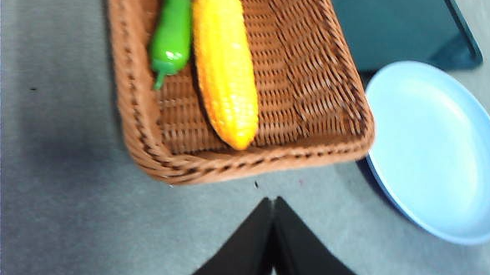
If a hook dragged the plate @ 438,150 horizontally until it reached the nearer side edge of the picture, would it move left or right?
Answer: right
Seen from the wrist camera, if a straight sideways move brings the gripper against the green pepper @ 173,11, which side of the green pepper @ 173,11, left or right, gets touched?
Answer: right
